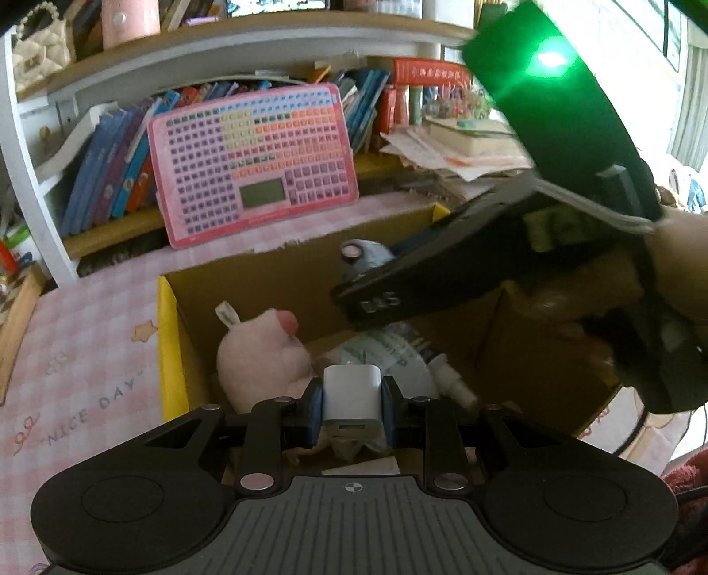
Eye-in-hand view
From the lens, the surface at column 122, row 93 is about 40.5 centimeters away.
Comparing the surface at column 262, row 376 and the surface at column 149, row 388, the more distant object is the surface at column 149, row 388.
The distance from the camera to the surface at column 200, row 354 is 23.4 centimeters.
